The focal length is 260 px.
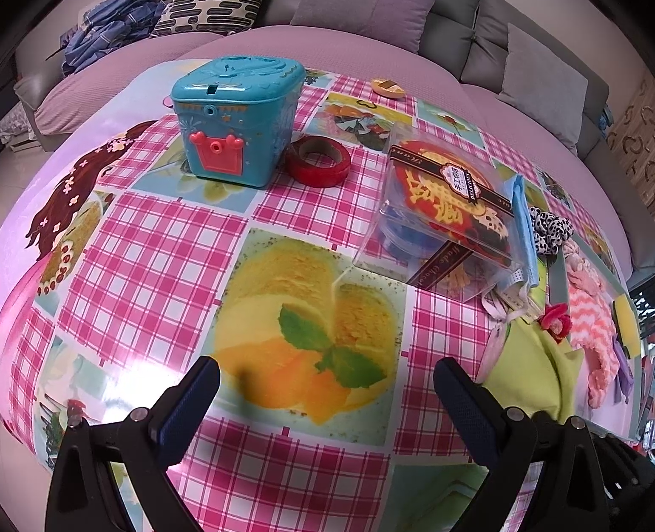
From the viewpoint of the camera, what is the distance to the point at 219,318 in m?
0.140

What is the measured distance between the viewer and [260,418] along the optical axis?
4.60 inches

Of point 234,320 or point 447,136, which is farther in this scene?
point 447,136

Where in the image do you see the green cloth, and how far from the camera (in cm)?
[530,367], 13.2 cm

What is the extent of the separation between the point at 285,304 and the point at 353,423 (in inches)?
3.13

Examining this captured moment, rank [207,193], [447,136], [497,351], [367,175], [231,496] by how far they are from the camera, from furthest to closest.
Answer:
[447,136]
[367,175]
[207,193]
[497,351]
[231,496]

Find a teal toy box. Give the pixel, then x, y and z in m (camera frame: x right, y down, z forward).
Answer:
[241,121], at (-0.051, -0.088, 0.134)

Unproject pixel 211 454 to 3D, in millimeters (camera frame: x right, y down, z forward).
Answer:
(-61, 97, 100)

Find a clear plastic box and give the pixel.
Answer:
(445, 214)

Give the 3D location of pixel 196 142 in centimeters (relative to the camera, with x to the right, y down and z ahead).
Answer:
(-9.0, -8.7, 15.1)

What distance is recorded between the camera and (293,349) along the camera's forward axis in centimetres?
14.0

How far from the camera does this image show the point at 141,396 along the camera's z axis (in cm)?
10.7

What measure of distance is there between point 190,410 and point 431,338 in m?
0.145

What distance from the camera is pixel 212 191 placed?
0.182 m

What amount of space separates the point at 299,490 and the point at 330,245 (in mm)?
153

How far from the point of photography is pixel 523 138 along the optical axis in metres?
0.470

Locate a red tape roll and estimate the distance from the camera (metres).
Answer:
(318, 159), 0.213 metres

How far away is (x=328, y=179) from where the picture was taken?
197 mm

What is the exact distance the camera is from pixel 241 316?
144 mm

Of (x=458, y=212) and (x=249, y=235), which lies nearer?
(x=458, y=212)

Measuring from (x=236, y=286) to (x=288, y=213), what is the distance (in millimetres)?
66
